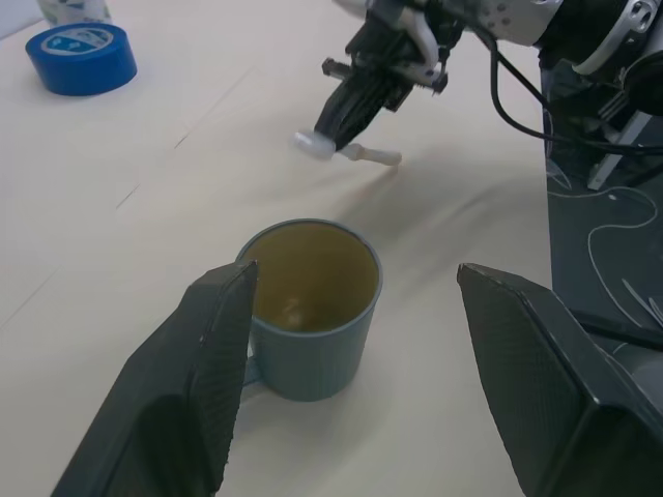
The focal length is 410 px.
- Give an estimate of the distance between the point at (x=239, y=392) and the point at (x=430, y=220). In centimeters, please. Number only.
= 30.5
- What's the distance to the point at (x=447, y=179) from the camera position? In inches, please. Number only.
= 15.6
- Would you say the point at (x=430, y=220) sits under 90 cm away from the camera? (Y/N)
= Y
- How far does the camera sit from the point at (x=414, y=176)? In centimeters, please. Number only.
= 39.9
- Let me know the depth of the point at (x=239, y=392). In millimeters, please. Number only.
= 84
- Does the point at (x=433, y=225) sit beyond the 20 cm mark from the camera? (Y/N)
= Y
